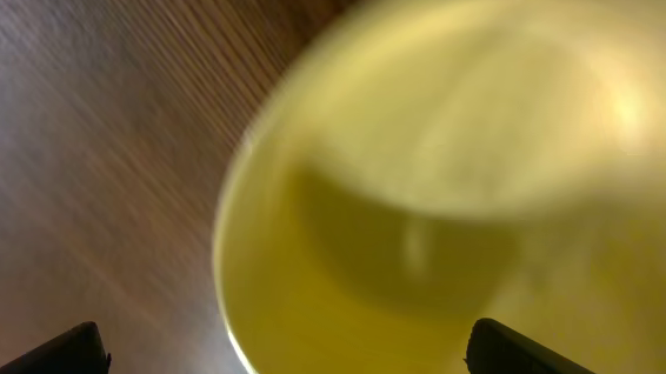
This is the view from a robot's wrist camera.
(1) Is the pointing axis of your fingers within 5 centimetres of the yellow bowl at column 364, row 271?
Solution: Yes
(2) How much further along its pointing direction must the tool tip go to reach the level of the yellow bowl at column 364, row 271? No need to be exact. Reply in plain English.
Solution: 3 centimetres from the fingertips.
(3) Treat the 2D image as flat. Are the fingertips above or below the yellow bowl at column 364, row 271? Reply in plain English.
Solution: In the 2D image, the fingertips are below the yellow bowl at column 364, row 271.
